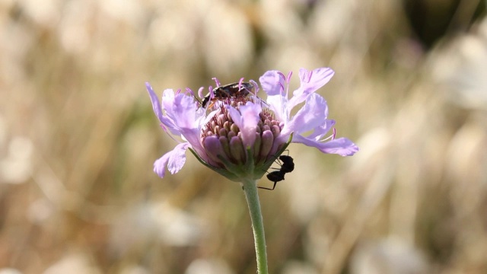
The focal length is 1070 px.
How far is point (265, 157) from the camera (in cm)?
15.9
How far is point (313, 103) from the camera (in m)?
0.16
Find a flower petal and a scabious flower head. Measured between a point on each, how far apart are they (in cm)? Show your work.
Flower petal: at (329, 145), depth ≈ 15.6 cm
Scabious flower head: at (246, 125), depth ≈ 15.7 cm
Gap in the image plane ≈ 1.2 cm
Depth gap = 15.7 - 15.6 = 0.1 cm
Total distance = √(gap in the image plane² + depth gap²) = √(1.2² + 0.1²) = 1.2 cm
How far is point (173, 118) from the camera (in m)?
0.16
